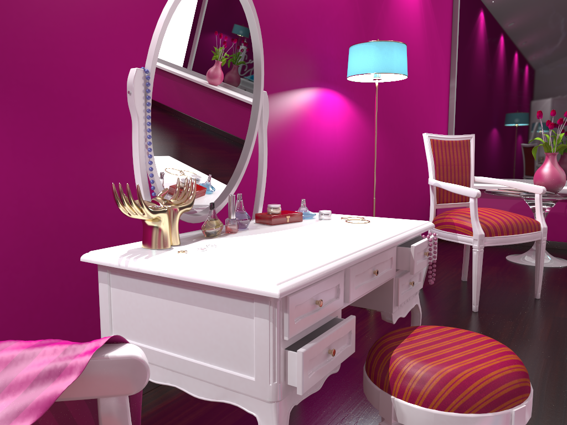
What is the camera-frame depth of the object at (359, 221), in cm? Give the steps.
Edge pixels: (346, 221), (369, 220)
Physical size across the view ~ 6.9 cm
Size in the image = sqrt((369 - 346)**2 + (221 - 220)**2) = 23 px
Focal length ~ 490 px
Depth = focal length * physical size / size in the image = 490 * 6.9 / 23 = 147.0 cm
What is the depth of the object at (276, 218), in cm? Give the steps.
Edge pixels: (255, 220), (302, 215)
Physical size across the view ~ 14.0 cm
Size in the image = sqrt((302 - 255)**2 + (220 - 215)**2) = 47 px
Depth = focal length * physical size / size in the image = 490 * 14.0 / 47 = 146.0 cm
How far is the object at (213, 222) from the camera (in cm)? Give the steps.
Edge pixels: (214, 203), (203, 234)
Physical size across the view ~ 8.0 cm
Size in the image = sqrt((214 - 203)**2 + (234 - 203)**2) = 33 px
Depth = focal length * physical size / size in the image = 490 * 8.0 / 33 = 118.8 cm
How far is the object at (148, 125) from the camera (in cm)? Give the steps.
Edge pixels: (144, 69), (153, 197)
Physical size across the view ~ 30.4 cm
Size in the image = sqrt((153 - 144)**2 + (197 - 69)**2) = 128 px
Depth = focal length * physical size / size in the image = 490 * 30.4 / 128 = 116.4 cm
